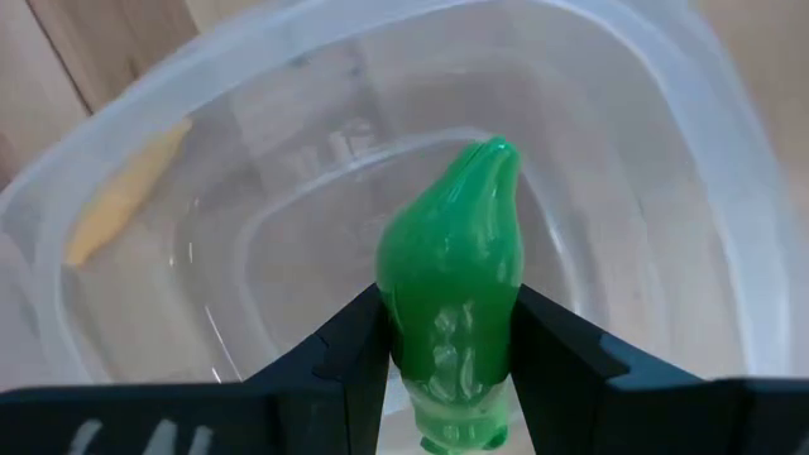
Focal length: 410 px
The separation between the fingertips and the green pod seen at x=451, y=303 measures 2.5cm.
